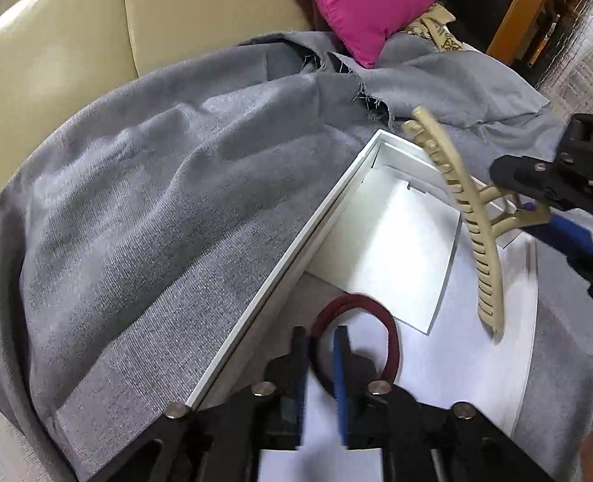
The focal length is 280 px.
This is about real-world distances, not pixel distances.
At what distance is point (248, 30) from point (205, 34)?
51 millimetres

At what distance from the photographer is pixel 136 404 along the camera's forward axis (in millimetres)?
113

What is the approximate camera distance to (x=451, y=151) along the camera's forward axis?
0.362ft

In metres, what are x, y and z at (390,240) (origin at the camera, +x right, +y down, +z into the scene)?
(0.058, -0.001, 0.165)

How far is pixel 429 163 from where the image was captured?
0.549 ft

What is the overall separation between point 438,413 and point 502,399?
84mm

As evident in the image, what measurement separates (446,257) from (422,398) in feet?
0.294

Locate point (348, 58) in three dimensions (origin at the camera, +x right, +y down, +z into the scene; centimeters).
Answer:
(5.4, -20.8, 26.3)

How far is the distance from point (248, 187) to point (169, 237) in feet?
0.202

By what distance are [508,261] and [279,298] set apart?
0.160 metres

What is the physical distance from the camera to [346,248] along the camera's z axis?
161 millimetres

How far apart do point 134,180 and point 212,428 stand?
0.628 feet

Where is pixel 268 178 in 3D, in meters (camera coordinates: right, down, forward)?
(-0.020, -0.043, 0.192)

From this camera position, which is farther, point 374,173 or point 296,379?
point 374,173

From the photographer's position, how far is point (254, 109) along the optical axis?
0.693 feet

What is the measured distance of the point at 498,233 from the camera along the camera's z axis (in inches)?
4.63

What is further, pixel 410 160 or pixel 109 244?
pixel 410 160

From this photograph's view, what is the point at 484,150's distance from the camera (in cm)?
29.2

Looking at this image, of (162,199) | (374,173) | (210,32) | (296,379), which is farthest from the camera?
(210,32)

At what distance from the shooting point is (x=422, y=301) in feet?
0.478

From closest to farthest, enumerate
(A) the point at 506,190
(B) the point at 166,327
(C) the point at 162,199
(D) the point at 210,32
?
(A) the point at 506,190 → (B) the point at 166,327 → (C) the point at 162,199 → (D) the point at 210,32

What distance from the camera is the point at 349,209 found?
6.83 inches

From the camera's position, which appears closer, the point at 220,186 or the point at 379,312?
the point at 379,312
